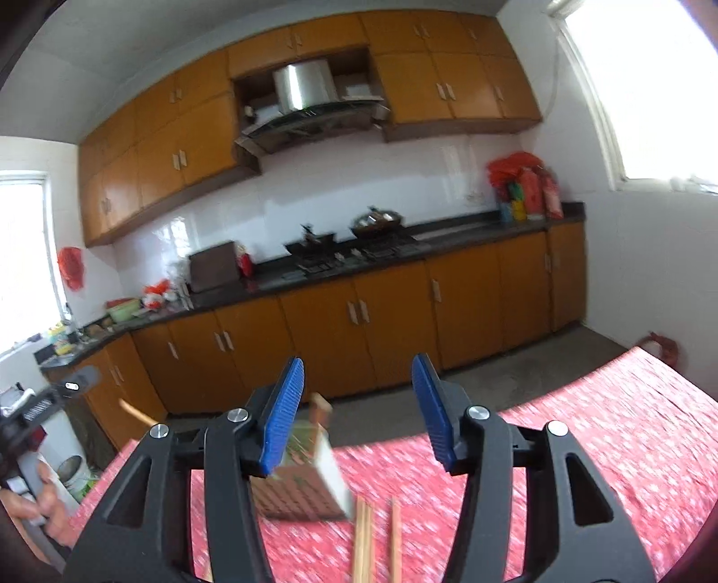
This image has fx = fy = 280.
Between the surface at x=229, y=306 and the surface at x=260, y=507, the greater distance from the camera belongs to the surface at x=229, y=306.
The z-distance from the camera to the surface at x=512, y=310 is 1.45 metres.
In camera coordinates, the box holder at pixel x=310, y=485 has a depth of 0.25 metres.
